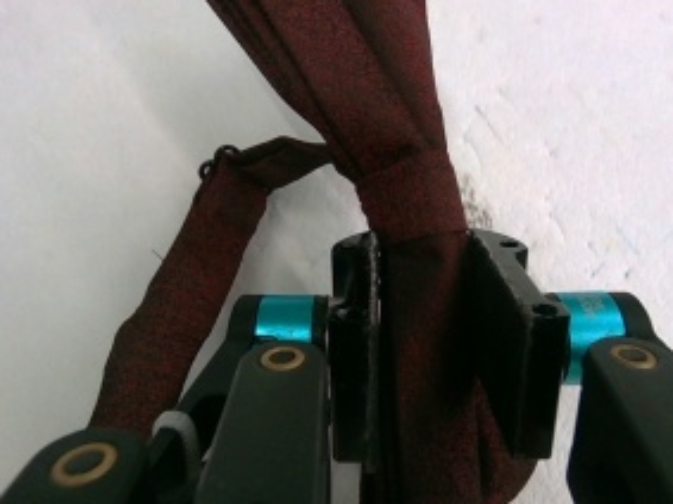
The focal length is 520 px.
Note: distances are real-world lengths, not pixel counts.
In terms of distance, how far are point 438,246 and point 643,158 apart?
0.10 m

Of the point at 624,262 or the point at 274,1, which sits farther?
the point at 624,262

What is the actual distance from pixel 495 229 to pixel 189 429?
10.3 centimetres

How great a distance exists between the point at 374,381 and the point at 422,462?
1.9cm

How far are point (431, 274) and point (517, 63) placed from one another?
0.10m

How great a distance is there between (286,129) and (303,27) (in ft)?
0.19

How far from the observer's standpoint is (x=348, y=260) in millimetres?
94

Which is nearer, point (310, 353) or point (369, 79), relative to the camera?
point (310, 353)

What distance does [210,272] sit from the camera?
0.363 feet

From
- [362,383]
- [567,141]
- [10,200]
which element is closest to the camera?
[362,383]

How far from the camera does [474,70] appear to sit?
158mm

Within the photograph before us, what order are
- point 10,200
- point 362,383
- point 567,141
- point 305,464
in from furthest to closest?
point 567,141 → point 10,200 → point 362,383 → point 305,464

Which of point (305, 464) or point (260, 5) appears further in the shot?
point (260, 5)

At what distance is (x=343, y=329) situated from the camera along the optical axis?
0.08 meters

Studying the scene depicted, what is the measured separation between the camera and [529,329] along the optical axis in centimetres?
7.3

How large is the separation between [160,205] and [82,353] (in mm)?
40

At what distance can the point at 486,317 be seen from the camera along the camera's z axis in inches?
3.55

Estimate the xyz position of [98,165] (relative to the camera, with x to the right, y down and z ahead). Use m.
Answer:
(-0.061, -0.022, 0.138)

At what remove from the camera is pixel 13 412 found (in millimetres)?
120

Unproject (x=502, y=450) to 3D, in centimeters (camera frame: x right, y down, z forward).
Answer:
(3.4, 4.0, 10.2)

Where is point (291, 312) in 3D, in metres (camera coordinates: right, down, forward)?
(-0.007, 0.010, 0.084)

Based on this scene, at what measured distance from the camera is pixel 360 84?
0.300 ft

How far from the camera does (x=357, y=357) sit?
8.1cm
